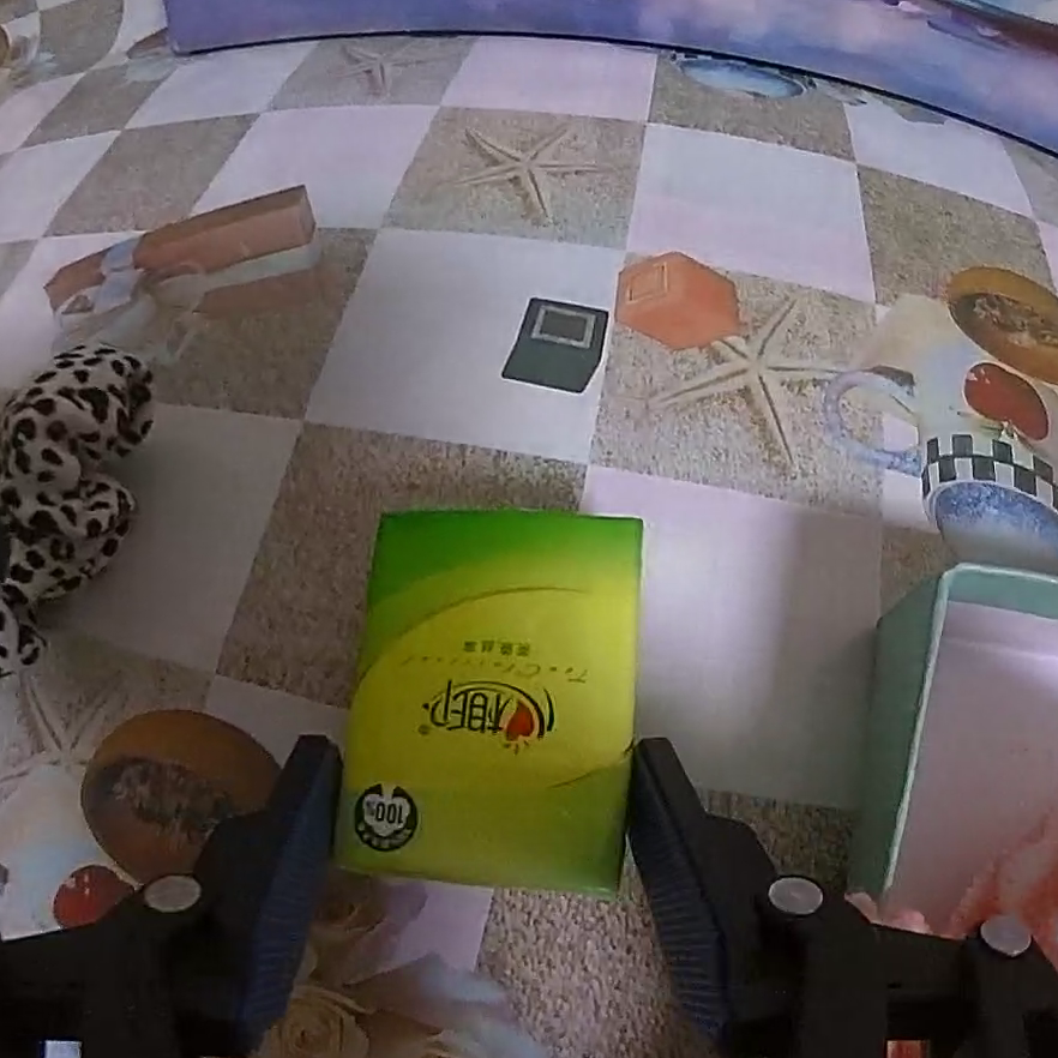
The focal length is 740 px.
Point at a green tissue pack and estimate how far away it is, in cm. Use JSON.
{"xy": [491, 723], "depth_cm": 11.3}
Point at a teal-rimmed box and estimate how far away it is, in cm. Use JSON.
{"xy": [911, 632], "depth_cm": 11.2}
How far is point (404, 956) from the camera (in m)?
0.124
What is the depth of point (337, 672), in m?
0.146
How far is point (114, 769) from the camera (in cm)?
14.4
